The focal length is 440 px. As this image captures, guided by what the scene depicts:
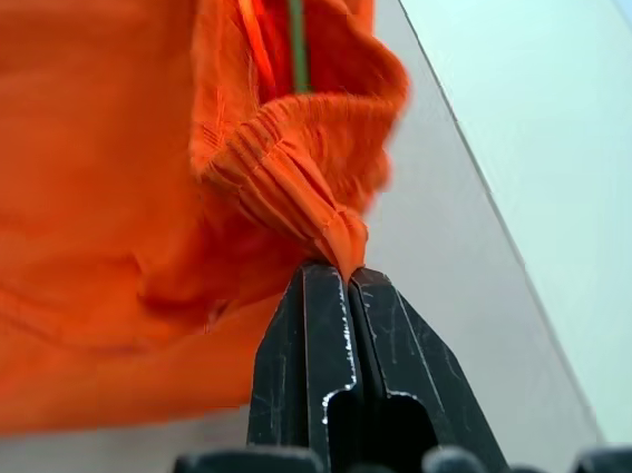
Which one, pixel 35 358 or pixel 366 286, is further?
pixel 35 358

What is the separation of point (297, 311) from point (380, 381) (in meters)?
0.02

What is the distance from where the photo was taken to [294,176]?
89 millimetres

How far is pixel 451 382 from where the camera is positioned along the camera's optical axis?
62mm

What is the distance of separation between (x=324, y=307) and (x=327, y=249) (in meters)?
0.02

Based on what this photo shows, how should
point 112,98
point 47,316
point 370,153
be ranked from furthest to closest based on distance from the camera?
point 112,98 > point 47,316 > point 370,153

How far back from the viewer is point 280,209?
88 millimetres

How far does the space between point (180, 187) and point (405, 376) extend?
0.526 ft

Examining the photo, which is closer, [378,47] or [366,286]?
[366,286]

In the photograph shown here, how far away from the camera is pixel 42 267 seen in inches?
6.55

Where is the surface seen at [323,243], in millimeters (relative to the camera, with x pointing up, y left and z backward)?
(-1, -2, -86)

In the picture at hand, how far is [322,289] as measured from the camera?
0.242 ft

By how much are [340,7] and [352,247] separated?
0.08 metres

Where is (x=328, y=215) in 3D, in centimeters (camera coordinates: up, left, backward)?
(0.4, -0.2, -8.9)

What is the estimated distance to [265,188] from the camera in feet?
0.29

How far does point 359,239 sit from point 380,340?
0.03 m

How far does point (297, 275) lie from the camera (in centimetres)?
7.9

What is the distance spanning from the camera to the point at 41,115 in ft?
0.69

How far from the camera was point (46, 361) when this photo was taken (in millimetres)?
151

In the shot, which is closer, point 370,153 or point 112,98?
point 370,153

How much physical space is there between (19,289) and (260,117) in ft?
0.42

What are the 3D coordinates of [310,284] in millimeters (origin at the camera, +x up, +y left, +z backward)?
(-8, 1, -75)

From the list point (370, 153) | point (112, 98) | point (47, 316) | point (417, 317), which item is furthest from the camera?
point (112, 98)
